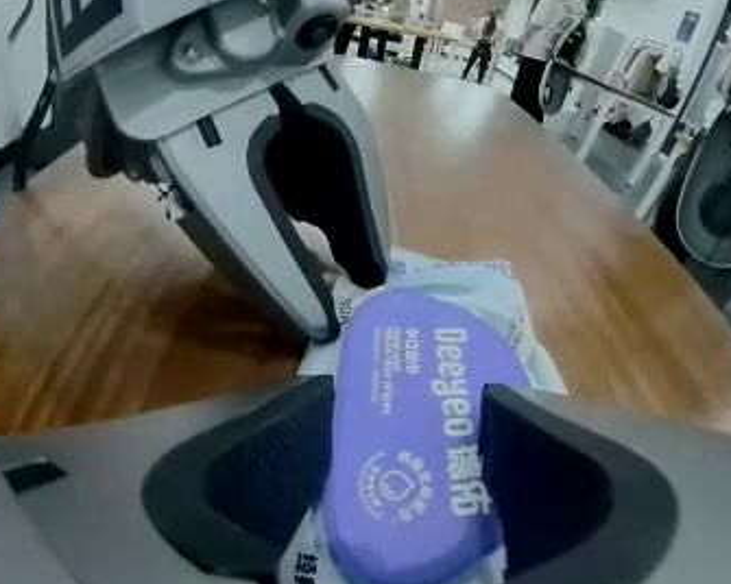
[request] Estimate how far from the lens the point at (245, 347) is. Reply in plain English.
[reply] Judging by eye, the point at (245, 347) is 16.2 cm from the camera.
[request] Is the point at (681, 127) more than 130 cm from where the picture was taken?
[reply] Yes
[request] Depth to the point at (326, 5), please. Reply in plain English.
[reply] From the lens, the point at (326, 5) is about 9.1 cm away.
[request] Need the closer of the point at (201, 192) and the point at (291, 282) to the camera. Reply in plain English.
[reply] In this photo, of the point at (201, 192) and the point at (291, 282), the one closer to the camera is the point at (201, 192).
